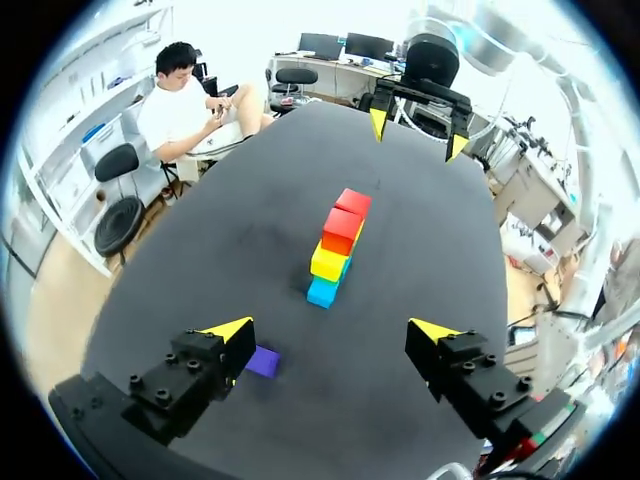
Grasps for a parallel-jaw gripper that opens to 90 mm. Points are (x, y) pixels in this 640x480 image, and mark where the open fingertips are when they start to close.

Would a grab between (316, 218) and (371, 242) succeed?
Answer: Yes

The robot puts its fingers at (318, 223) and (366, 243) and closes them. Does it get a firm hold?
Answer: Yes

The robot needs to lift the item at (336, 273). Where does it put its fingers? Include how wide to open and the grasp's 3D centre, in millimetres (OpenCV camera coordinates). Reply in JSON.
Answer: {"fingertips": [[317, 226], [364, 246]], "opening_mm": 55, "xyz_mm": [12, -9, 225]}

